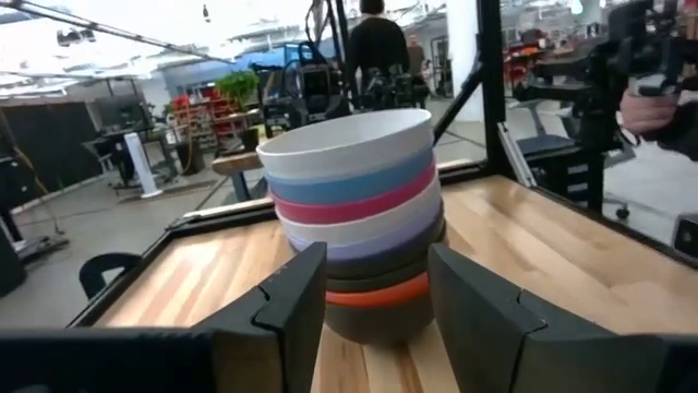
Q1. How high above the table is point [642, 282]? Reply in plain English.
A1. Its height is 0.0 centimeters.

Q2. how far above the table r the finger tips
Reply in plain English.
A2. I'd estimate 20.4 centimeters.

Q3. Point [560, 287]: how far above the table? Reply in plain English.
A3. Its height is 0.0 centimeters.

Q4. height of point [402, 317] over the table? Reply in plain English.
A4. Its height is 6.1 centimeters.

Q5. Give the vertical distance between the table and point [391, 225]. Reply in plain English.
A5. It's 14.9 centimeters up.

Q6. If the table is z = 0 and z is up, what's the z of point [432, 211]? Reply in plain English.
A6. Its height is 14.5 centimeters.

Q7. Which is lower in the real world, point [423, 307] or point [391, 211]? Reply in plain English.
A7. It's point [423, 307].

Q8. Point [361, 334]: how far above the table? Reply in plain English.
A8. Its height is 5.2 centimeters.

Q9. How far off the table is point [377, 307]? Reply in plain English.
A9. Its height is 8.0 centimeters.

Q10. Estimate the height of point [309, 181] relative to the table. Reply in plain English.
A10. It's 19.4 centimeters up.

